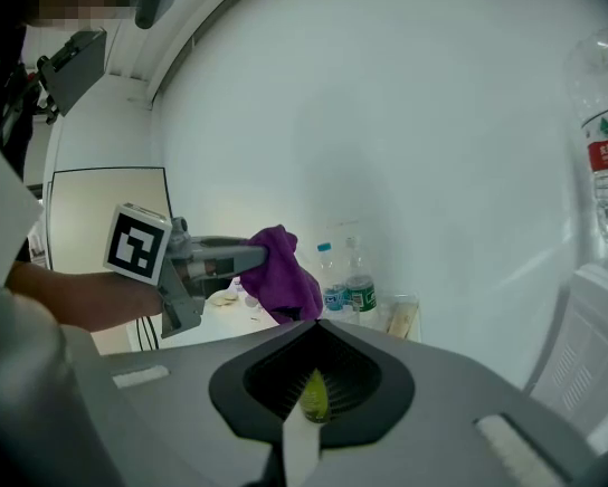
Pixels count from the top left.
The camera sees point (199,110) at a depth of 79 centimetres.
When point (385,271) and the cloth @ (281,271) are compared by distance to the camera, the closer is the cloth @ (281,271).
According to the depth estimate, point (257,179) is 61 centimetres from the camera.
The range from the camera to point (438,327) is 36 centimetres.
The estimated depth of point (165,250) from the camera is 17 centimetres.
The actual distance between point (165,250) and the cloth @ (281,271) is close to 14 centimetres.
